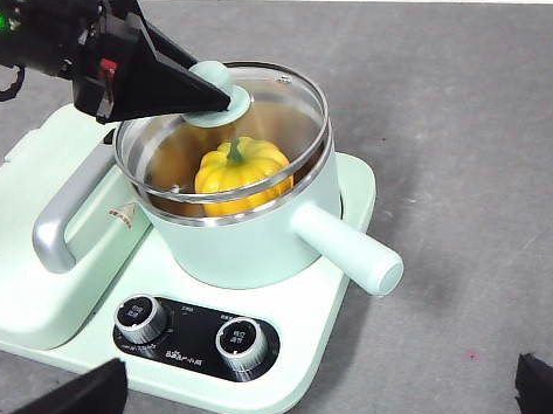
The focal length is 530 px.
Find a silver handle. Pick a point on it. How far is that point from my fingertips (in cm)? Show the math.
Where the fingertips would meet: at (324, 375), depth: about 12.3 cm
Silver handle: at (49, 245), depth: about 39.2 cm
Ahead = object depth - fingertip depth = 39.2 - 12.3 = 26.9 cm
Right of the fingertips: about -20.1 cm
Down from the fingertips: about -3.2 cm
Total distance = sqrt(ahead^2 + right^2 + down^2) = sqrt(26.9^2 + (-20.1)^2 + (-3.2)^2) = 33.7 cm
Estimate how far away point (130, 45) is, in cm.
31.4
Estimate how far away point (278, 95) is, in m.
0.425
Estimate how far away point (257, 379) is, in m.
0.366
